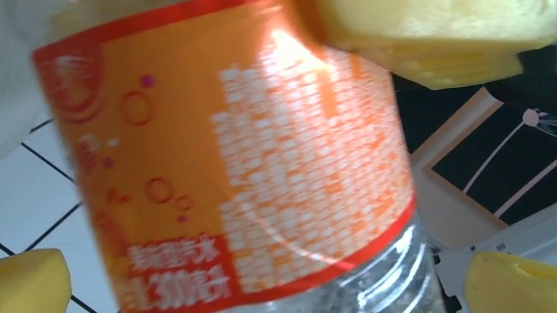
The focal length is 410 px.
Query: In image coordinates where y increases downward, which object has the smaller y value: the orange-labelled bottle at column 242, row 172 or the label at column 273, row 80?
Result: The label
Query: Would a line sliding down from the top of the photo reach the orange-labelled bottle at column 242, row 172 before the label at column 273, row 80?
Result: No
